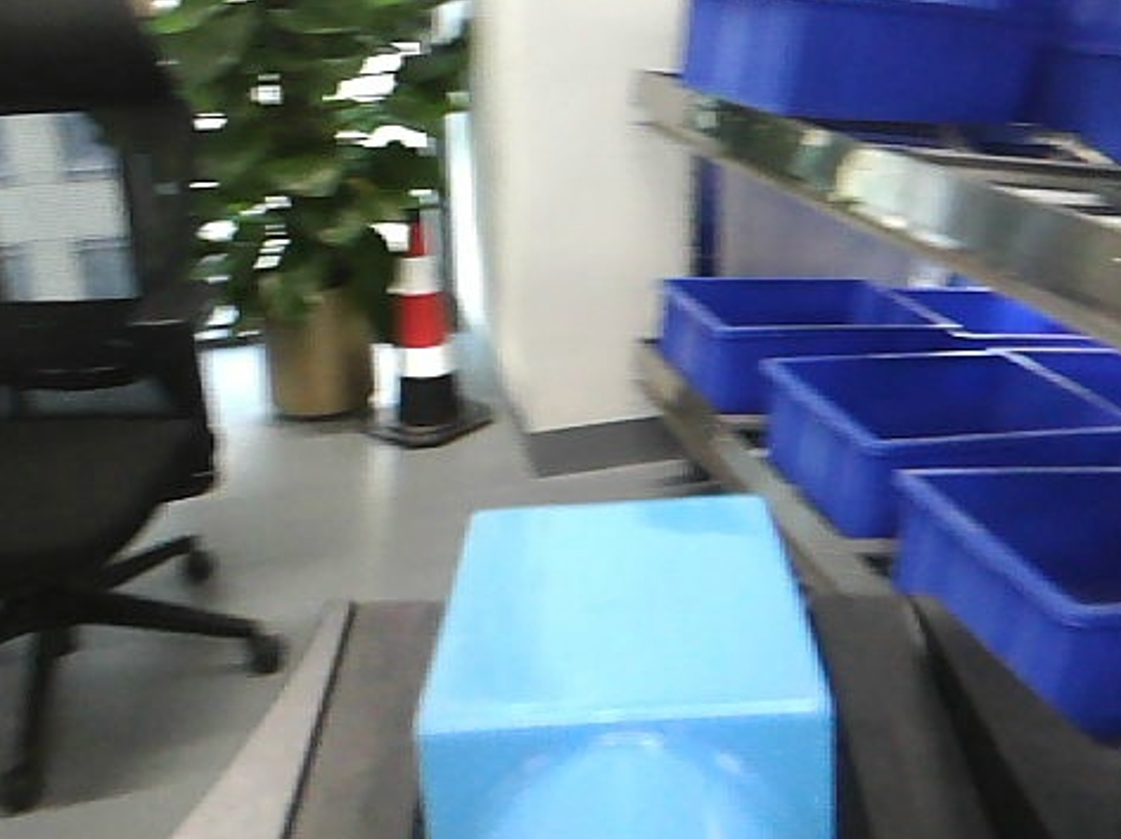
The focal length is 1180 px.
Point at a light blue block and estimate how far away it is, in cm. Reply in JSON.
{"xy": [617, 596], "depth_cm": 9.9}
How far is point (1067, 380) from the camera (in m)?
2.02
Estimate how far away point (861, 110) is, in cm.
165.4
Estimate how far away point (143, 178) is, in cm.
194.5
